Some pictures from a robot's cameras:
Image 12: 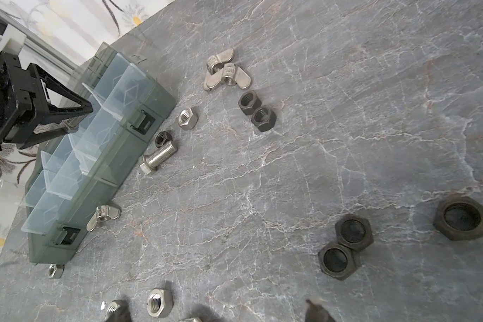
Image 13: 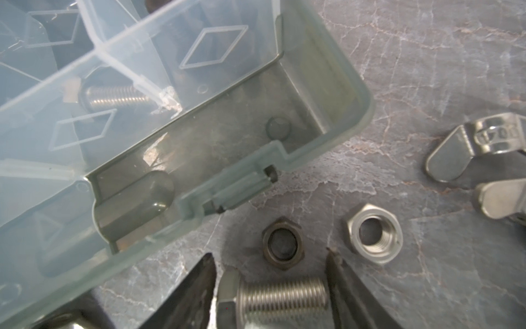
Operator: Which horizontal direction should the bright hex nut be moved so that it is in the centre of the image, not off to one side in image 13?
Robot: left
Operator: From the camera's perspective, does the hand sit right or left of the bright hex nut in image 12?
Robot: right
